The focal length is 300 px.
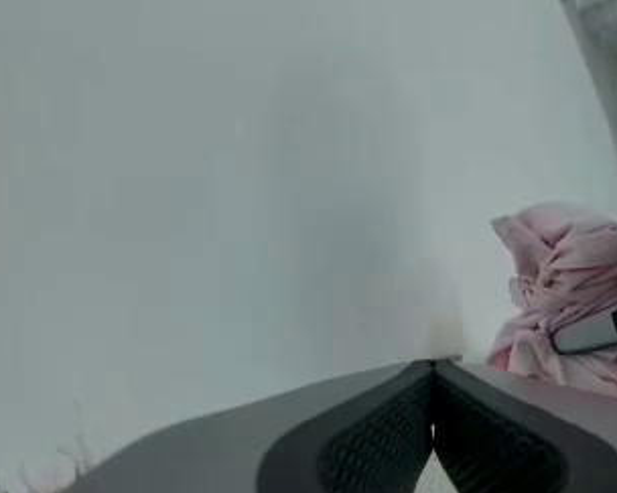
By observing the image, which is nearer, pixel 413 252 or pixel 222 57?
pixel 222 57

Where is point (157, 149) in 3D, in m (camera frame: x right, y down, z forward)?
(-0.172, -0.101, 0.344)

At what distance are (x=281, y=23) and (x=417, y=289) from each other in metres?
0.435

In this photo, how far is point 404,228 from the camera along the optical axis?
0.445 meters

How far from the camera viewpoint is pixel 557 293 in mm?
207

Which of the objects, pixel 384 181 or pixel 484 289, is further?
pixel 484 289

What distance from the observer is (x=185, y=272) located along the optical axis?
0.362 meters

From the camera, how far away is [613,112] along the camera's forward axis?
0.727 m

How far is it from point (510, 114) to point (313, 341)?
0.592 metres

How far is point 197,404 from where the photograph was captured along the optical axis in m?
0.373

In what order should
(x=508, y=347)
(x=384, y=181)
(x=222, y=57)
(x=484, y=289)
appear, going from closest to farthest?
(x=508, y=347) → (x=222, y=57) → (x=384, y=181) → (x=484, y=289)

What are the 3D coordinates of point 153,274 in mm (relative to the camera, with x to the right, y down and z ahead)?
(-171, 32, 352)

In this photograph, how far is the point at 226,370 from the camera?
38.2 cm

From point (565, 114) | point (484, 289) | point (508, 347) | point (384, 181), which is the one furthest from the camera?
point (565, 114)

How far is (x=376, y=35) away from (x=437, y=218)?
0.314 m

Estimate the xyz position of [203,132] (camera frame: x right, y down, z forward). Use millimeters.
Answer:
(-125, -125, 356)

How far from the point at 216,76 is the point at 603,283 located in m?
0.469

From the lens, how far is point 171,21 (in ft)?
1.082

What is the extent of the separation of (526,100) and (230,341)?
2.473ft

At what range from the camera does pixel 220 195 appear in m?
0.368

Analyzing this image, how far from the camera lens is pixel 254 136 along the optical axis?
37.2 centimetres

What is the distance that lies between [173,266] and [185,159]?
4.61 inches
